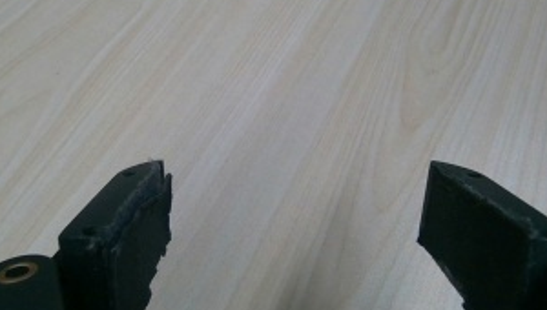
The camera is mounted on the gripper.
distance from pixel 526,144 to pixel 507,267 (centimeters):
13
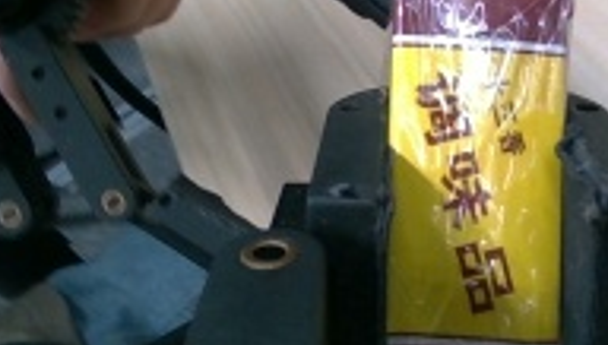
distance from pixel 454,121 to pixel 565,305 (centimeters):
3
